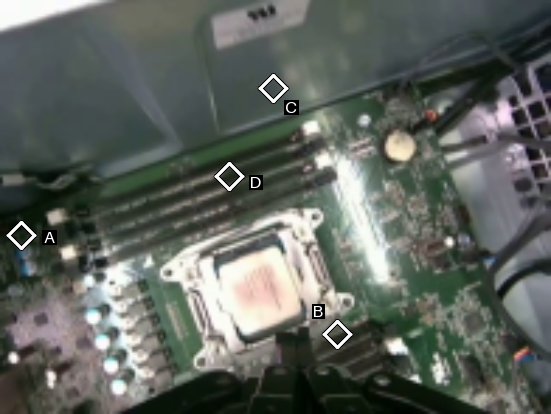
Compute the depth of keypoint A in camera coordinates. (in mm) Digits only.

193

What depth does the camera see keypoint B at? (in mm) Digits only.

208

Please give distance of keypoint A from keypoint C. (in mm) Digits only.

164

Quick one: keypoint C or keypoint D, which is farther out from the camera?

keypoint D

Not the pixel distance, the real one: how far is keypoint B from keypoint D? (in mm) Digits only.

116

